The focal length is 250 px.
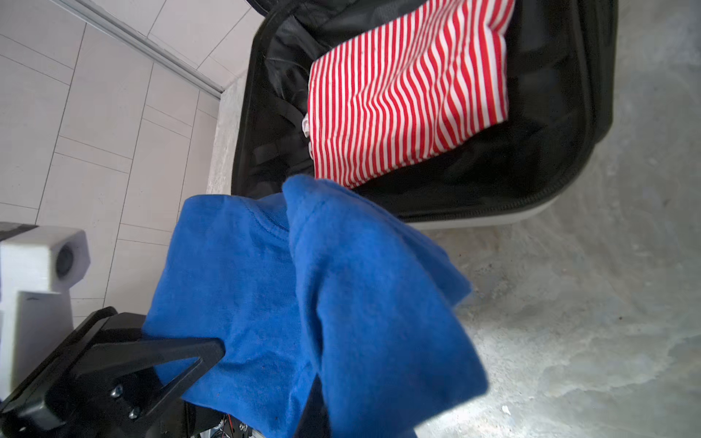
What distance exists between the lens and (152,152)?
692mm

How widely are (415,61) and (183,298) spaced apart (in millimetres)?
305

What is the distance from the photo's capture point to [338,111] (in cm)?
34.4

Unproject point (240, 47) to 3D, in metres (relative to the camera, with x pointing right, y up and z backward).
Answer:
(-0.258, 0.468, -0.649)

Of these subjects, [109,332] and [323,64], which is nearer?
[109,332]

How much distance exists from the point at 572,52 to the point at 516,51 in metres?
0.06

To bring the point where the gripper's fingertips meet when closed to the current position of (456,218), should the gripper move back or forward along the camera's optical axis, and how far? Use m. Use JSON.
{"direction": "forward", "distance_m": 0.094}

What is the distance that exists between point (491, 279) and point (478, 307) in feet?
0.10

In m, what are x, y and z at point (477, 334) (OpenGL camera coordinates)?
(0.142, -0.093, -0.248)

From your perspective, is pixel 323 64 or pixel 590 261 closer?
pixel 590 261

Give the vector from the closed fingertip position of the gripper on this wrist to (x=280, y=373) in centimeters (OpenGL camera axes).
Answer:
(-3.8, -3.8, -7.5)

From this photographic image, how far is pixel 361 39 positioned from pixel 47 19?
2.424ft

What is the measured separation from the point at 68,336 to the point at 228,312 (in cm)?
12.7

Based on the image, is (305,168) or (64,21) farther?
(64,21)

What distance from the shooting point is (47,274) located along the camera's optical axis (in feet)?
0.51

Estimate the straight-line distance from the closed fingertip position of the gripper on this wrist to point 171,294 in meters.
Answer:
0.16

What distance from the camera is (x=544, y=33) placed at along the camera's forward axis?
0.633ft

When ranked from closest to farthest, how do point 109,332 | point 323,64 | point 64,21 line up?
point 109,332
point 323,64
point 64,21

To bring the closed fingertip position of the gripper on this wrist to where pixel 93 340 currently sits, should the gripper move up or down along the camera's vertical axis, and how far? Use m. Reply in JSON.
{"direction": "down", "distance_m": 0.021}

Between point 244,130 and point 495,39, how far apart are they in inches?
12.46

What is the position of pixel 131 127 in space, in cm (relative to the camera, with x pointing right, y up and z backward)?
(-55.1, 27.5, -65.8)

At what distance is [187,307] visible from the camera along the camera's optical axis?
7.59 inches

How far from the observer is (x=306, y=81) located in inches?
16.43

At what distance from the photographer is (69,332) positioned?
190 mm

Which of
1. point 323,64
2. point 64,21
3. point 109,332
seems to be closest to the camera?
point 109,332

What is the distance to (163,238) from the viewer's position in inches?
27.66

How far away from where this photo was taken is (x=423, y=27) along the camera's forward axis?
27.9 cm
